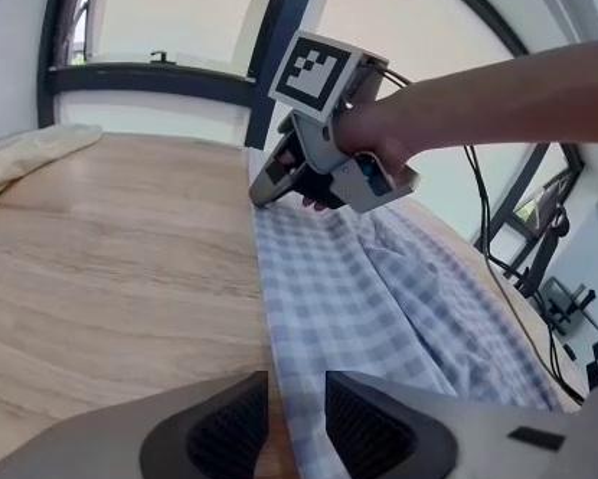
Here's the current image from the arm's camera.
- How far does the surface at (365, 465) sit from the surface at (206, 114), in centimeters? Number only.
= 97.4
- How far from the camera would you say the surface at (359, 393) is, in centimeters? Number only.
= 7.7
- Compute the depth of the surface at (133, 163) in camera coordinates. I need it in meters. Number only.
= 0.281
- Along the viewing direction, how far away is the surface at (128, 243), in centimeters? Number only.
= 14.7
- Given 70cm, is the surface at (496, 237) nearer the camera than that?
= No
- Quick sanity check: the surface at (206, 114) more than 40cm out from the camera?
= Yes
